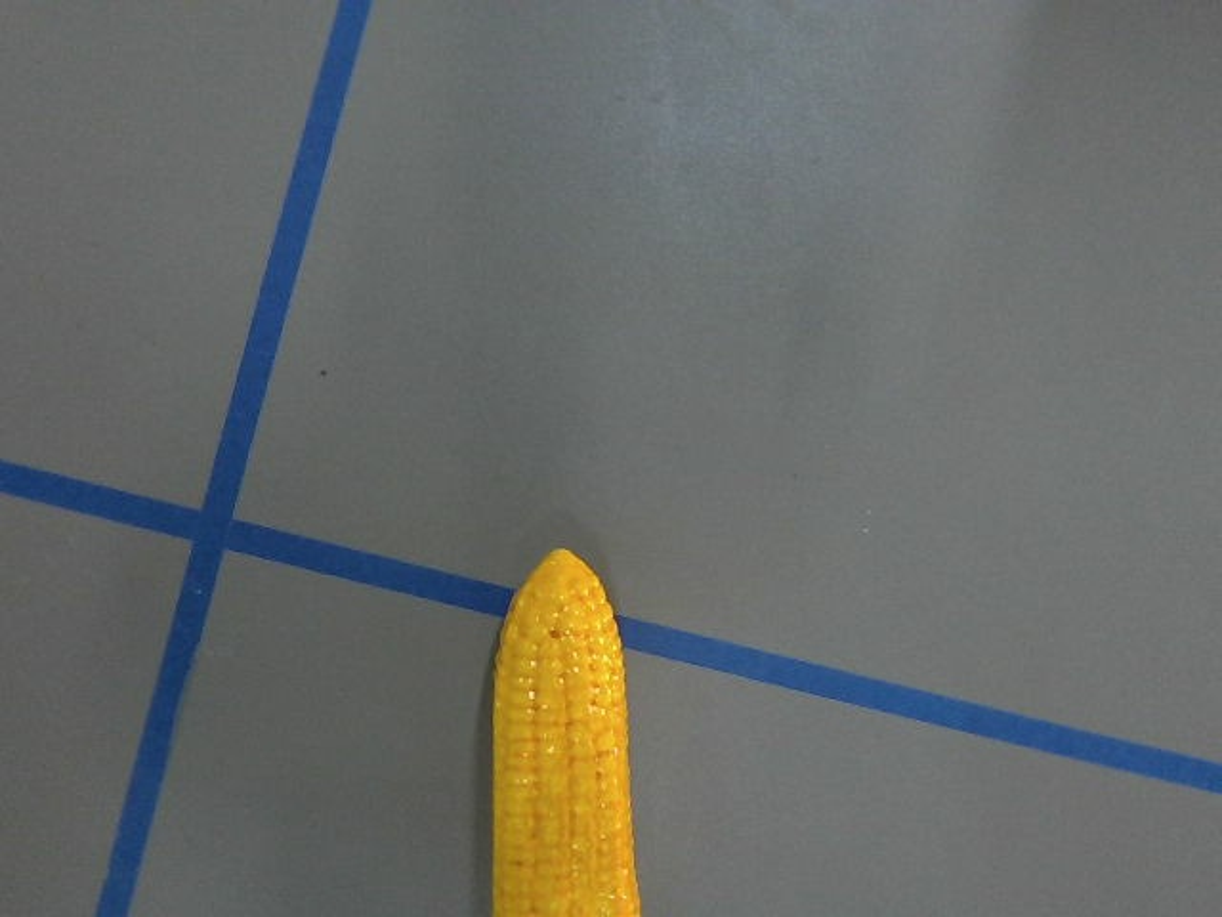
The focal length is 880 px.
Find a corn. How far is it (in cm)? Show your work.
Pixel: (562, 801)
Edge pixels: (493, 733), (625, 733)
Apparent size = 625 - 493 = 132 px
True size ≈ 3.8 cm
Distance from the camera = focal length * true size / apparent size = 880 * 3.8 / 132 = 25.3 cm
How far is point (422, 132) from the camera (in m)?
0.281
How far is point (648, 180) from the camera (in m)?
0.284
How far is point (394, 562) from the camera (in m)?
0.281
